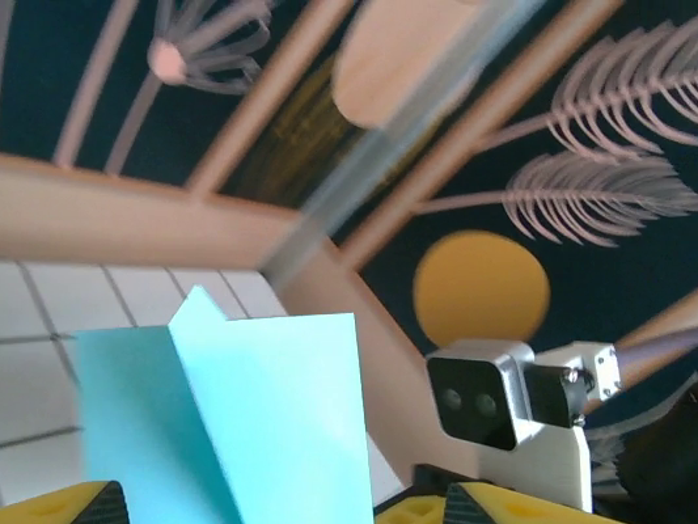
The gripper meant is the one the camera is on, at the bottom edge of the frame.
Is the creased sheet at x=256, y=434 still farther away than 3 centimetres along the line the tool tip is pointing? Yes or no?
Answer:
yes
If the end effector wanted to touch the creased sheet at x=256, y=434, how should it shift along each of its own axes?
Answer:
0.8 centimetres left; 2.5 centimetres down; 5.1 centimetres forward
